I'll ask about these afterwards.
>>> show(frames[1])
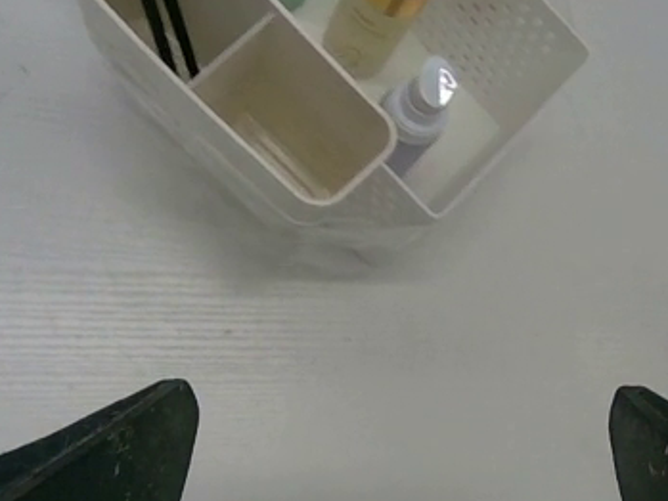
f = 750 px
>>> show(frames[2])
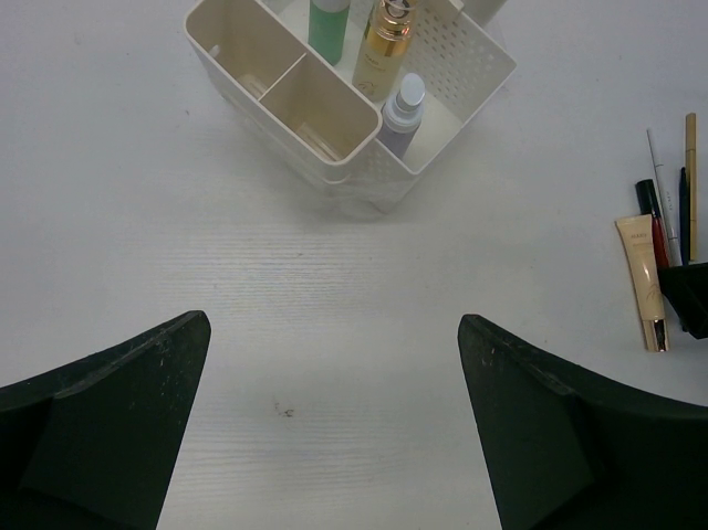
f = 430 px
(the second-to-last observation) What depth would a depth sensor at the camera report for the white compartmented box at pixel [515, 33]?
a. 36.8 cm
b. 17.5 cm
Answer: a
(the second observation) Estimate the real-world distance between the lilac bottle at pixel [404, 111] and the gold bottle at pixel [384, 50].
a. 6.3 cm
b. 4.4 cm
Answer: a
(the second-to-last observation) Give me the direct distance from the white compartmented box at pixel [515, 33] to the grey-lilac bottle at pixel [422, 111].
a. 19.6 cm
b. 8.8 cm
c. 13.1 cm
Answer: b
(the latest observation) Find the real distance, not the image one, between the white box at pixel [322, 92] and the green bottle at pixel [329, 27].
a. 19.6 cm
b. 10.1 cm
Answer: b
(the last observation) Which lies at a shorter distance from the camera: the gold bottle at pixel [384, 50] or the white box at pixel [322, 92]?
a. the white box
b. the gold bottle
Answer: a
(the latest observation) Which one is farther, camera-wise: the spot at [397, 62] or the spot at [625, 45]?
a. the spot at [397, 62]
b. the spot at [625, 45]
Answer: b
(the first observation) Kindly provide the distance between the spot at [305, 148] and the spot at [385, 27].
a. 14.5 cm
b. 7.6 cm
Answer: b
